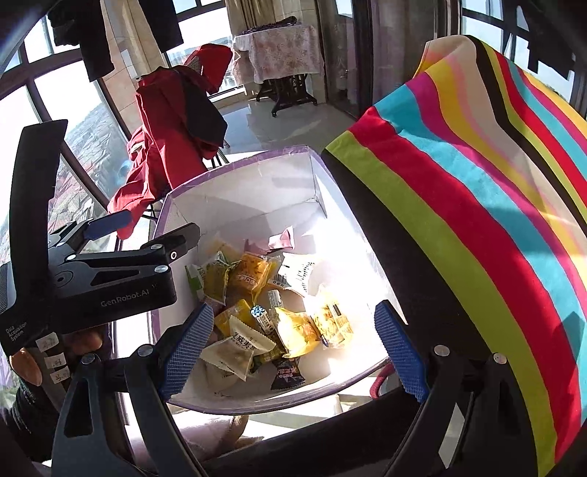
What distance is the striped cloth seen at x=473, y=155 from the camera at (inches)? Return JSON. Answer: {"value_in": 9.1}
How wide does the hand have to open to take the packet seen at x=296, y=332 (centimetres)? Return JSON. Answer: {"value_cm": 4.4}
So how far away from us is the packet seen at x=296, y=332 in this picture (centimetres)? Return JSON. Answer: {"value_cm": 25.6}
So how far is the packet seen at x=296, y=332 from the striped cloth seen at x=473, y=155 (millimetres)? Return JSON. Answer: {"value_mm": 350}
